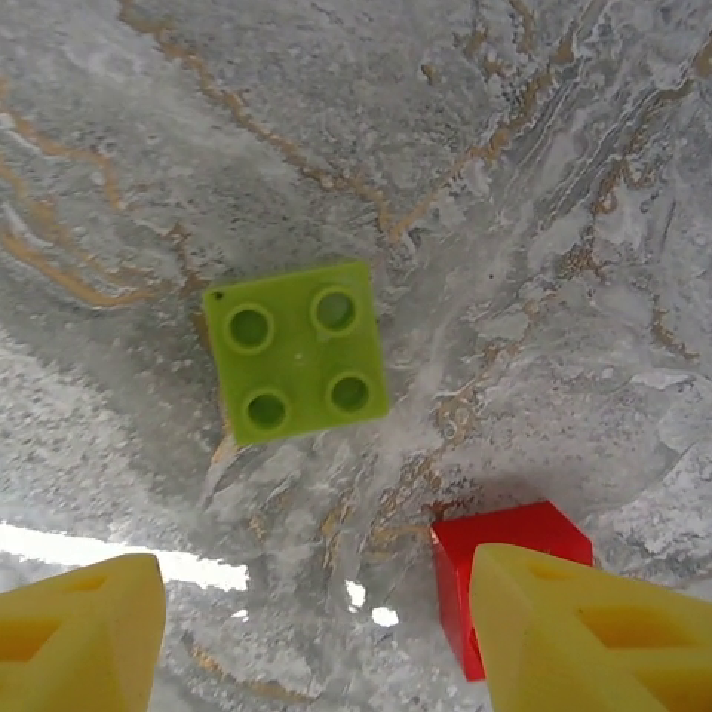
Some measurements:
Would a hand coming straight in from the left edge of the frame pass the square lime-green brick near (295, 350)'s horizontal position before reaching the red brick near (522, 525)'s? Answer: Yes
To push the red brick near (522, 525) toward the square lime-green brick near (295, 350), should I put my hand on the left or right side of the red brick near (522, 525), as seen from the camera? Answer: Right
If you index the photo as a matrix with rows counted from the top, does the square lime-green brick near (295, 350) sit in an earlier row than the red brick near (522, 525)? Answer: Yes
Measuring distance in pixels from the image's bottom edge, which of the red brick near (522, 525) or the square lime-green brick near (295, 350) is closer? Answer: The red brick
